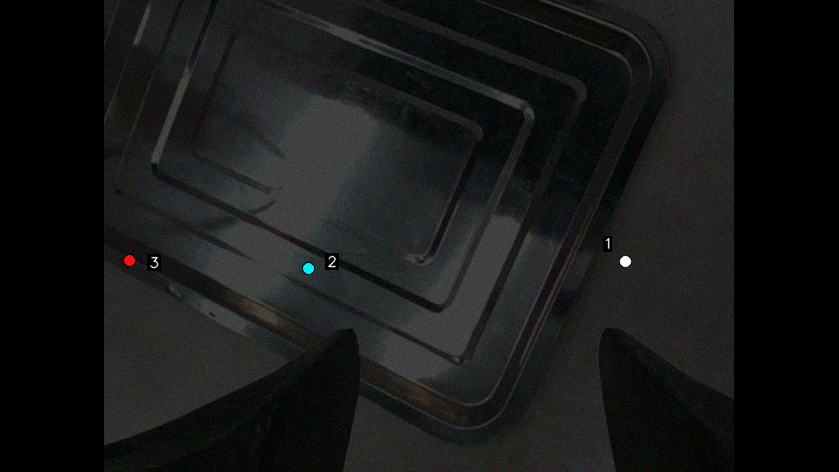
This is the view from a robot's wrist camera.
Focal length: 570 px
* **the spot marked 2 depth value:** 36.3 cm
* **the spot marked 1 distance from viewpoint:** 30.4 cm
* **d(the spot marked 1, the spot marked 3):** 32.0 cm
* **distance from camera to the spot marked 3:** 40.2 cm
